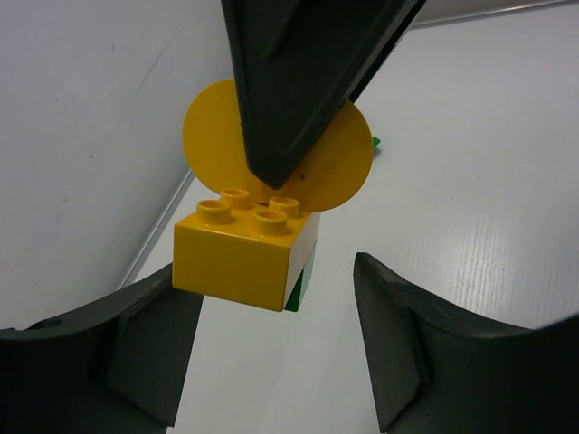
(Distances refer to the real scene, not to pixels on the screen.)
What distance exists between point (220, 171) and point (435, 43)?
59.4cm

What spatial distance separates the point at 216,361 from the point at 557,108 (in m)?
0.51

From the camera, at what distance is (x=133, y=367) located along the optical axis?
8.6 centimetres

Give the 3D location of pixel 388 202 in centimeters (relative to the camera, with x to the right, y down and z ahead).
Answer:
(12.1, -2.4, 44.4)

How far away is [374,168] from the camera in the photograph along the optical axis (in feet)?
1.59

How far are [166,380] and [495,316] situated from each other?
32.2 centimetres

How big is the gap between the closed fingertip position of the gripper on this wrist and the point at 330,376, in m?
0.26

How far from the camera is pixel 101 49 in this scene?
54.5cm

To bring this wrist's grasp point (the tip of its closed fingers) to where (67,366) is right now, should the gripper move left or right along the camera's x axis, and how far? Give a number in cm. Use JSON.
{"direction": "left", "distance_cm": 3.4}

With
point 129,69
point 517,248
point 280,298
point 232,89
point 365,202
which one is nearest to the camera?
point 280,298

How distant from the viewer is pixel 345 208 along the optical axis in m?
0.47

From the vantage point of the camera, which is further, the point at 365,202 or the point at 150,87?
the point at 150,87

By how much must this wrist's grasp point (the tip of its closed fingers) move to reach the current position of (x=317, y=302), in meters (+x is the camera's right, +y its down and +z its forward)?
(0.036, 0.077, 0.260)

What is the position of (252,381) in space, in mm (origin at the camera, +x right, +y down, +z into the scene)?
(-43, 177, 390)

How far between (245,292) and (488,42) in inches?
23.89

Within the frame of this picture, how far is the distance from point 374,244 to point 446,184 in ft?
0.37

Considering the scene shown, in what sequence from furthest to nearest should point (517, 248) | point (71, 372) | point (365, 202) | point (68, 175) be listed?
point (68, 175)
point (365, 202)
point (517, 248)
point (71, 372)

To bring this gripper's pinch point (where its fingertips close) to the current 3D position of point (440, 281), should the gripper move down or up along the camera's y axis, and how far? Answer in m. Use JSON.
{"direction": "down", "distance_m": 0.046}

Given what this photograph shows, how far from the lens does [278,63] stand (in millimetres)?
96

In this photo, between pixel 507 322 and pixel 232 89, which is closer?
pixel 232 89

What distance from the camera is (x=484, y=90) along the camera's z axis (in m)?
0.48

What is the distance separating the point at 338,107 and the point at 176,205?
58.1 cm

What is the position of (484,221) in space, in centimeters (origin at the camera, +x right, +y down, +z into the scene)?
(20.9, 0.0, 38.1)

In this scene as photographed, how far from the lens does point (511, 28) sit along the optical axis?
52.2 centimetres

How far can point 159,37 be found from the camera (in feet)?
2.05

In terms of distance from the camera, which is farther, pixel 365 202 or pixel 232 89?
pixel 365 202

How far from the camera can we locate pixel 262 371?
391mm
